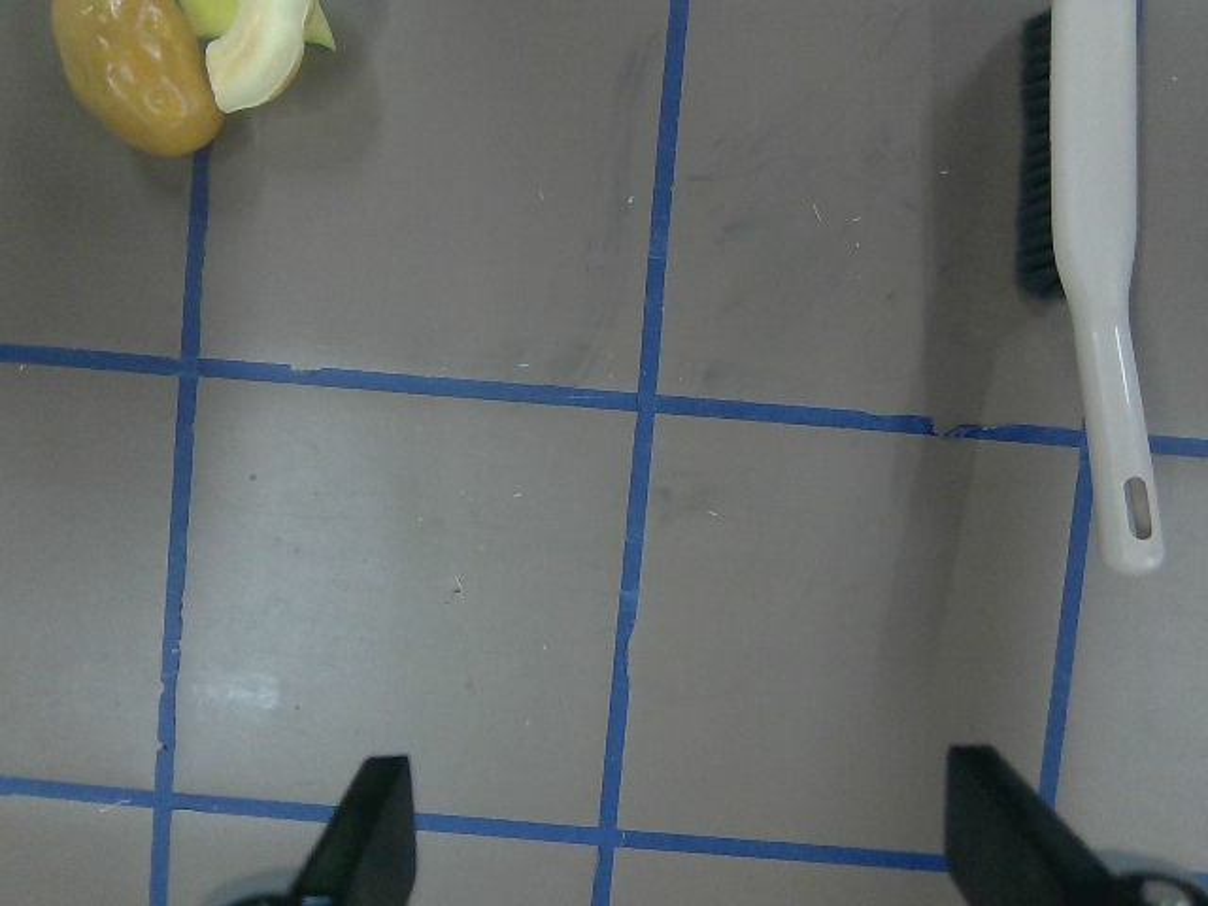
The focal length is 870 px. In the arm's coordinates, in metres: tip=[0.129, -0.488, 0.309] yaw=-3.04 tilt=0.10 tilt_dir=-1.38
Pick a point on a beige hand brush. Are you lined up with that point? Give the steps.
Beige hand brush: at (1097, 246)
Going straight down, the gripper lands at: (638, 562)
Error right in the image ~ 0.217 m
Error up in the image ~ 0.153 m
Image right, in the arm's axes = (cos(yaw), sin(yaw)) = (cos(-3.04), sin(-3.04)) = (-0.995, -0.101)
Image up, in the arm's axes = (-sin(yaw), cos(yaw)) = (0.101, -0.995)
Move = error right * image right + error up * image up = 0.217 * (-0.995, -0.101) + 0.153 * (0.101, -0.995) = (-0.200, -0.174) m
Target = tip + move = (0.129, -0.488) + (-0.200, -0.174) = (-0.071, -0.662) m
Distance to move = sqrt((-0.200)**2 + (-0.174)**2) = 0.265 m
Lined up (within 0.02 m)? 0.265 >= 0.02, so no
